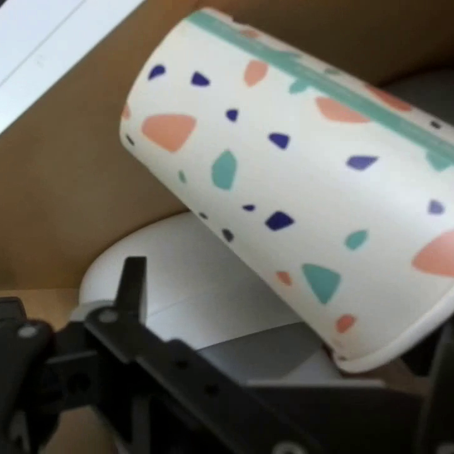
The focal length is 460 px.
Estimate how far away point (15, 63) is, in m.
0.195
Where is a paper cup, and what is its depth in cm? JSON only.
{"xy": [366, 203], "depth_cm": 12.2}
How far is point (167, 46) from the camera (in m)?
0.163
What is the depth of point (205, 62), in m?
0.154
